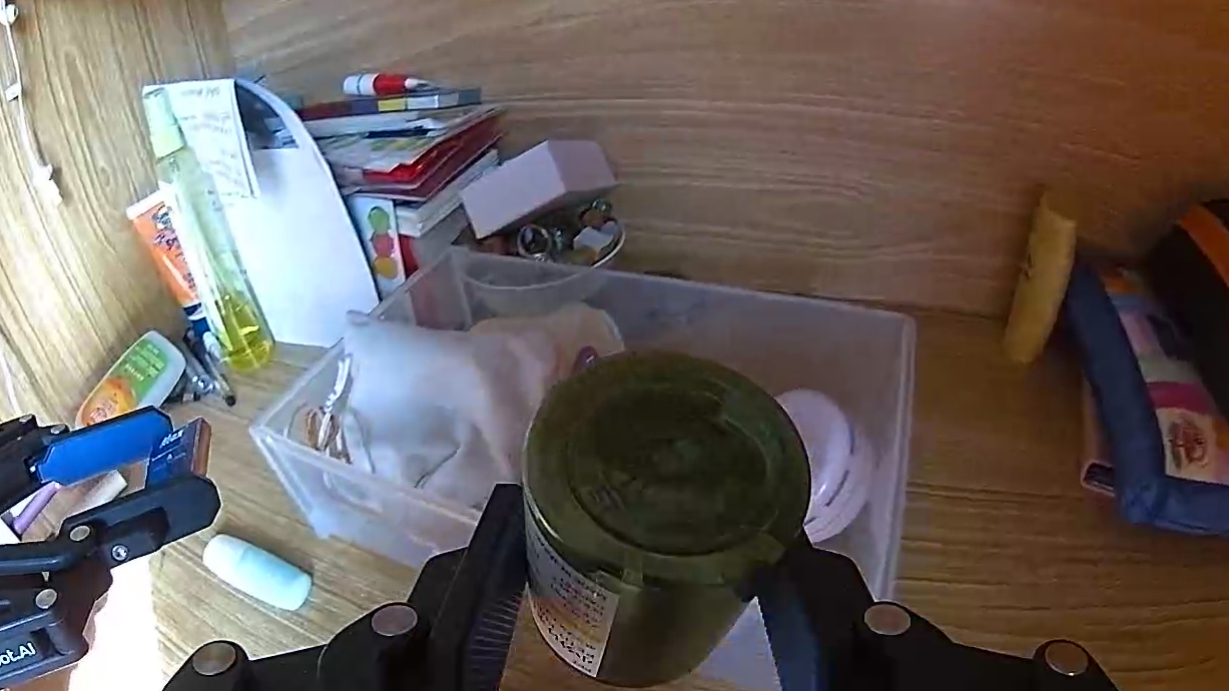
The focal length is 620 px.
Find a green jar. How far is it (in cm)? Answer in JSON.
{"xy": [669, 478], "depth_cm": 9.5}
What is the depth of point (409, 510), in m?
0.212
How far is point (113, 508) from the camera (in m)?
0.125
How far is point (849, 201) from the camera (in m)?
0.365
